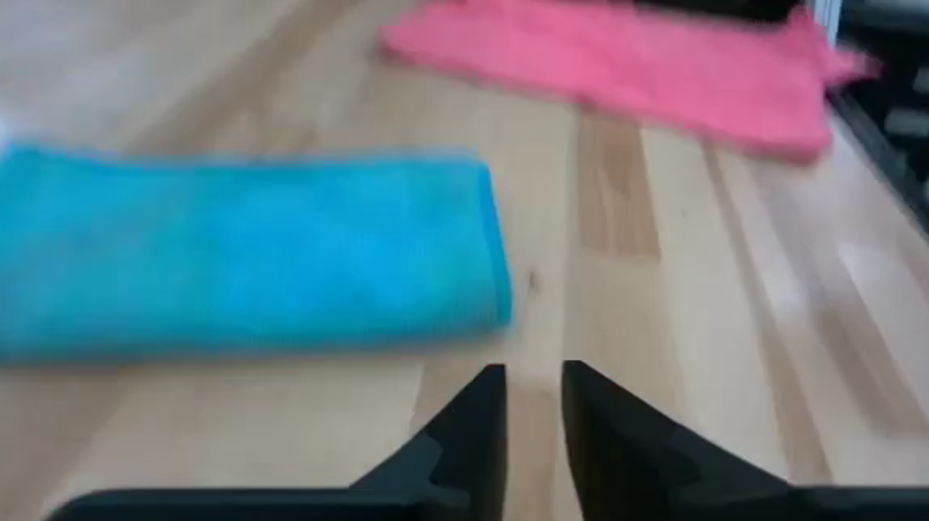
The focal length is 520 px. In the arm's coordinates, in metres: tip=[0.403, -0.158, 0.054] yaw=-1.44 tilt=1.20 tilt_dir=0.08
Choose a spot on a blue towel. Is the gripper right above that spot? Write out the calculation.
Blue towel: at (239, 250)
Going straight down, the gripper lands at: (493, 510)
Error right in the picture ≈ -0.096 m
Error up in the picture ≈ 0.083 m
Picture right, in the arm's axes = (cos(yaw), sin(yaw)) = (cos(-1.44), sin(-1.44)) = (0.130, -0.991)
Picture up, in the arm's axes = (-sin(yaw), cos(yaw)) = (0.991, 0.130)
Move = error right * picture right + error up * picture up = -0.096 * (0.130, -0.991) + 0.083 * (0.991, 0.130) = (0.070, 0.106) m
New position = tip + move = (0.403, -0.158) + (0.070, 0.106) = (0.473, -0.052) m
Length of the move = sqrt(0.070^2 + 0.106^2) = 0.127 m
Lined up (within 0.02 m)? 0.127 >= 0.02, so no
